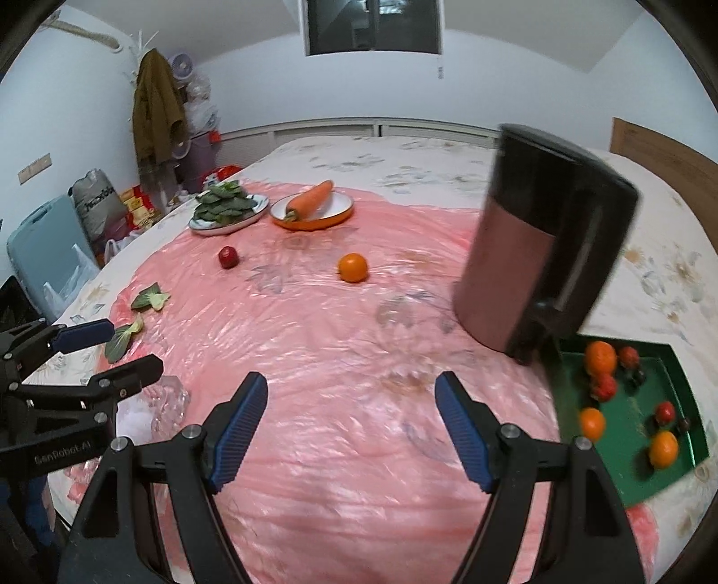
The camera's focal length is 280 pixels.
**Question:** So which is further, the point at (409, 74) or the point at (306, 395)?
**Answer:** The point at (409, 74)

**Question:** How far is the point at (541, 396) from where the picture was taken, in meters?
**Answer:** 0.219 m

**Question:** For this image, determine the depth of the point at (217, 105). (Unit: meters)
**Answer:** 1.605 m

**Question:** What's the depth of the point at (350, 101) in this frame, in meters?
**Answer:** 1.540 m

**Question:** Give me the range from the camera to the point at (378, 308). (Unit: meters)
**Answer:** 0.325 m

